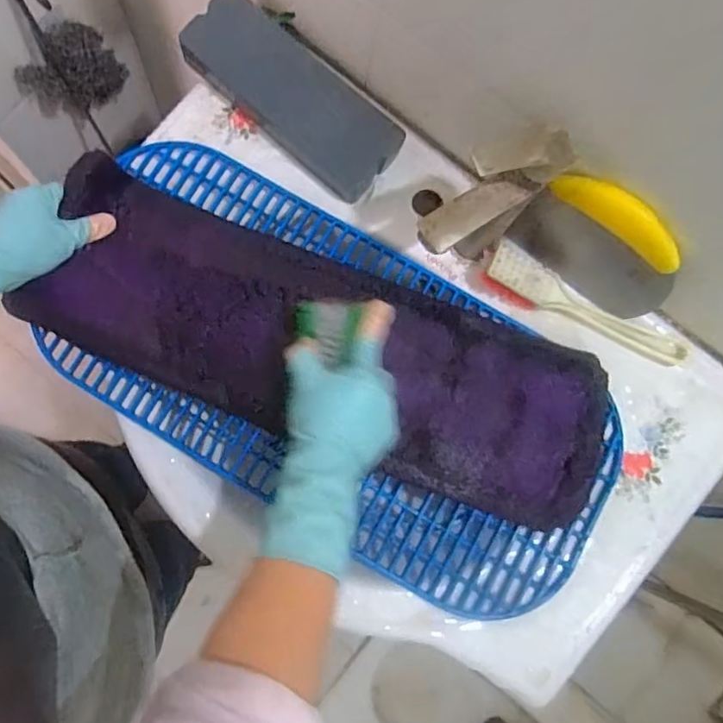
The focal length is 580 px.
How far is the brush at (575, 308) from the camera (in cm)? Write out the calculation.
Opposite edges: (490, 252), (679, 364)
Actual size parallel to the image plane ≈ 20.0 cm
Size in pixels = √((679 - 490)² + (364 - 252)²) = 220 px
Distance = focal length · actual size / size in pixels = 580 · 20.0 / 220 = 52.7 cm
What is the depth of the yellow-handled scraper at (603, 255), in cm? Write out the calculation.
Opposite edges: (537, 194), (669, 295)
Actual size parallel to the image plane ≈ 14.5 cm
Size in pixels = √((669 - 537)² + (295 - 194)²) = 166 px
Distance = focal length · actual size / size in pixels = 580 · 14.5 / 166 = 50.7 cm
